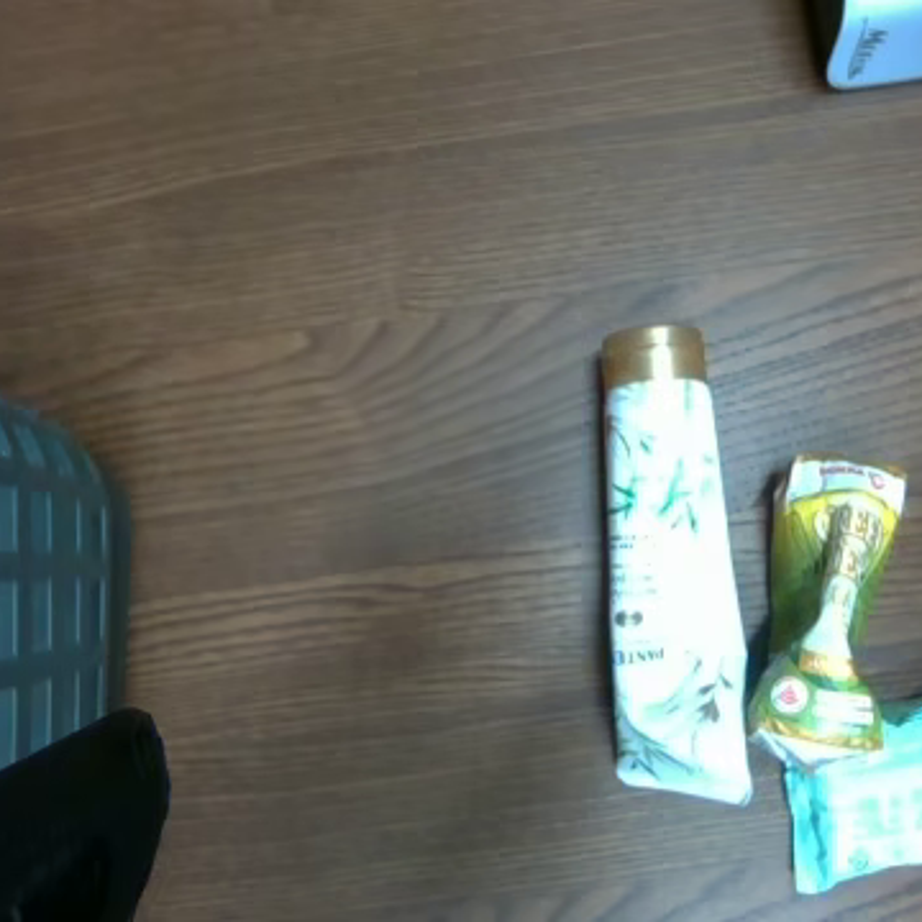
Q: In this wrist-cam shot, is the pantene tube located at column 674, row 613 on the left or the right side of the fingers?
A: Right.
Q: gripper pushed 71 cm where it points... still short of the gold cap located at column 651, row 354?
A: No.
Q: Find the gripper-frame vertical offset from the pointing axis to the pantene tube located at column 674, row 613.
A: Down: 14.4 cm.
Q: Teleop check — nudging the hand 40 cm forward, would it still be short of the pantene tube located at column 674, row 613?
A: No.
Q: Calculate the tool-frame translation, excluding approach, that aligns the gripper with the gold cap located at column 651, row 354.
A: Right: 3.0 cm / down: 4.9 cm.
